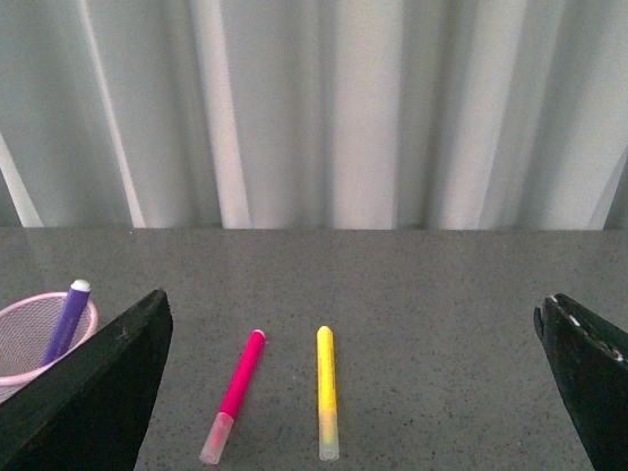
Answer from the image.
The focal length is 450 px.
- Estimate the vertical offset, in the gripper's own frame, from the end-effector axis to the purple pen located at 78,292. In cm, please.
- down by 14.6 centimeters
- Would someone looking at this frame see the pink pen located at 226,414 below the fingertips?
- yes
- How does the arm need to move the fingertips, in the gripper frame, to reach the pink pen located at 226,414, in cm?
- left by 7.9 centimeters, down by 27.1 centimeters, forward by 16.1 centimeters
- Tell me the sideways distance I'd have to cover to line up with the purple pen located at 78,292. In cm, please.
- left by 17.6 centimeters
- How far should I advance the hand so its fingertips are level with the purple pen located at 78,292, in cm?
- roughly 17.0 centimeters
